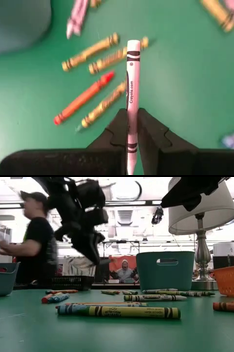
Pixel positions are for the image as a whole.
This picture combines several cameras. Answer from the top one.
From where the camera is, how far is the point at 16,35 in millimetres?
177

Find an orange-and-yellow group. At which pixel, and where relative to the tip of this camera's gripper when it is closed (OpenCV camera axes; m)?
(93, 92), offset (-0.039, -0.014, 0.080)

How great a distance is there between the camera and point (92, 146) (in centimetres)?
5.9

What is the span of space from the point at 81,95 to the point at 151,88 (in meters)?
0.085

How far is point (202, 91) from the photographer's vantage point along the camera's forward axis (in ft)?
0.575

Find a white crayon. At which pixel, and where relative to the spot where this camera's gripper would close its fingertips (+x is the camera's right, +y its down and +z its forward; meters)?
(132,92), offset (-0.002, -0.017, -0.009)

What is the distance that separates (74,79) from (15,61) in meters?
0.091

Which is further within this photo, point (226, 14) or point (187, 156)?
point (226, 14)

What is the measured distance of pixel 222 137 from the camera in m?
0.165

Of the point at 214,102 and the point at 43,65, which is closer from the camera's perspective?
the point at 214,102

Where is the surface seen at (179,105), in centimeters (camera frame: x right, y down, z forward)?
(7.0, 2.1, 17.7)

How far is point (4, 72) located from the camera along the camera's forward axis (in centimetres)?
21.6

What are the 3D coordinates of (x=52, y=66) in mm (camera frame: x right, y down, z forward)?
(-84, -27, 207)

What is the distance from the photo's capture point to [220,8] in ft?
0.595

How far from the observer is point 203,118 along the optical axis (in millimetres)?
171

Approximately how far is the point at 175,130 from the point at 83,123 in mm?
105

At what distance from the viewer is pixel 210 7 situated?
0.184 meters

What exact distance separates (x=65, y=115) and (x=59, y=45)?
0.304ft
